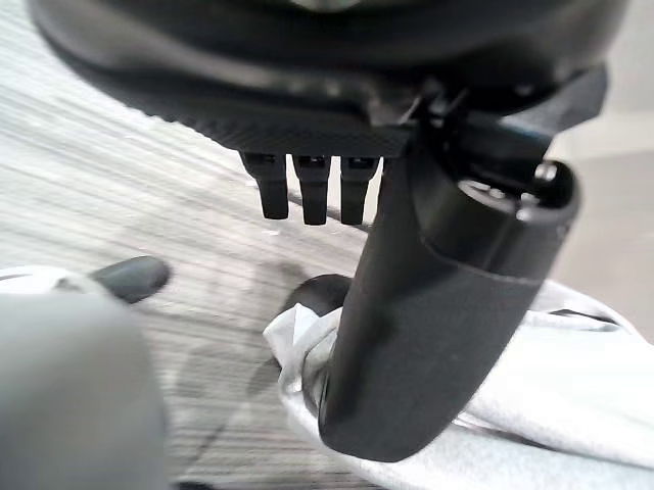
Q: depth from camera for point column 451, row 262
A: approximately 6.6cm
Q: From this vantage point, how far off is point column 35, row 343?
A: approximately 7.9cm
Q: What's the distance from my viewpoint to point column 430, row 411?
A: approximately 10.3cm
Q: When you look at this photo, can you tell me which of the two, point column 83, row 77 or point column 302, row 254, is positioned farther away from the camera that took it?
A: point column 302, row 254
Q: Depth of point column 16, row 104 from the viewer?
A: approximately 44.6cm
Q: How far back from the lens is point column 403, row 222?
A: approximately 7.0cm
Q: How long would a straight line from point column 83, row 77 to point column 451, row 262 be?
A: approximately 7.6cm
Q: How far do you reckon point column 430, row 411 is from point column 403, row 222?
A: approximately 7.0cm
